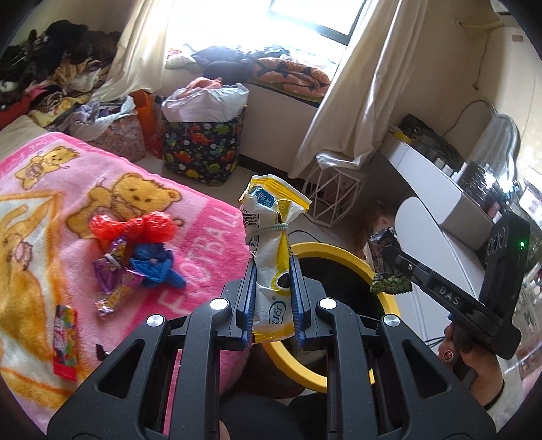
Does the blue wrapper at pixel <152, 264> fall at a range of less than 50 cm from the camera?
yes
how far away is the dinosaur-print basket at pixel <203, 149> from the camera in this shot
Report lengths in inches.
42.9
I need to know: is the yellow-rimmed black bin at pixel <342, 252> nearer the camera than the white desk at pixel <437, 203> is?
yes
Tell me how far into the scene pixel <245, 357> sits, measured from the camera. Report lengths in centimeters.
25.9
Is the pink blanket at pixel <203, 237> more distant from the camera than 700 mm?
no
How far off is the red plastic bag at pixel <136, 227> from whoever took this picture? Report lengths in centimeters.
24.7
